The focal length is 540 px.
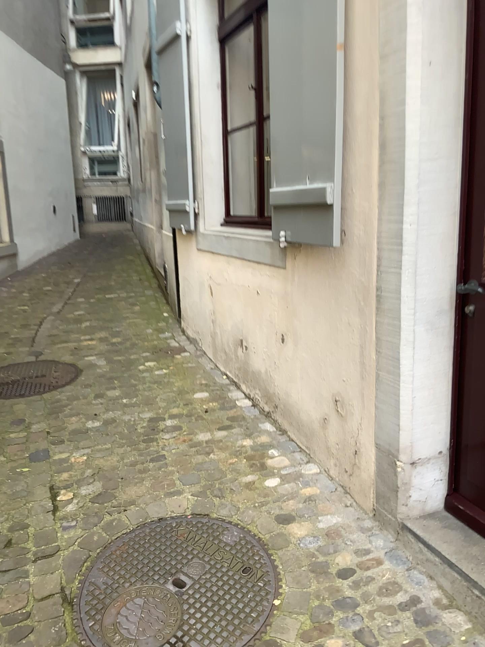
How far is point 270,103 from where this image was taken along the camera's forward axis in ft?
7.76

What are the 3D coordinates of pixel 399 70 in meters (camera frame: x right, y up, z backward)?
(0.50, 0.79, -1.72)

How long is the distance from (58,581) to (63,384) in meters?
1.79

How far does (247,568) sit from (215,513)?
1.13 feet

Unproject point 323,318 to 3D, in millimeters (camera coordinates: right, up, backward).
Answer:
(359, -9, -2363)

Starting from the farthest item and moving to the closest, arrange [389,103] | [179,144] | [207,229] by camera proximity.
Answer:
[179,144] → [207,229] → [389,103]

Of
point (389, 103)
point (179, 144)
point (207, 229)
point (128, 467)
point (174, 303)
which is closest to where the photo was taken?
point (389, 103)

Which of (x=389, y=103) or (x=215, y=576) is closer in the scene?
(x=389, y=103)

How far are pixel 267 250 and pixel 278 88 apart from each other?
0.79 meters

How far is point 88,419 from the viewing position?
10.0 feet

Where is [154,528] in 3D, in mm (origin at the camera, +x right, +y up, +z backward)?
(-352, -854, -2170)

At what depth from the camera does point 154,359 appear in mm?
3951

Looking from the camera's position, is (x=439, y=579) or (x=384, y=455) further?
(x=384, y=455)

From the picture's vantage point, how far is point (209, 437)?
284cm

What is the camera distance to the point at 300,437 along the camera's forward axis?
8.96 ft

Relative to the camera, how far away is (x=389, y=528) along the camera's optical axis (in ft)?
6.93

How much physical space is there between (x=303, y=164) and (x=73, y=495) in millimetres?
1751

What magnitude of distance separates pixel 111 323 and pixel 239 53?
2.45m

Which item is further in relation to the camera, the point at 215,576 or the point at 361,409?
the point at 361,409

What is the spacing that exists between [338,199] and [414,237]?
36cm

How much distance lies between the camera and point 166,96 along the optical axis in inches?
153

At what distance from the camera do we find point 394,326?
1.89 m

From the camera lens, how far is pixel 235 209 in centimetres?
412
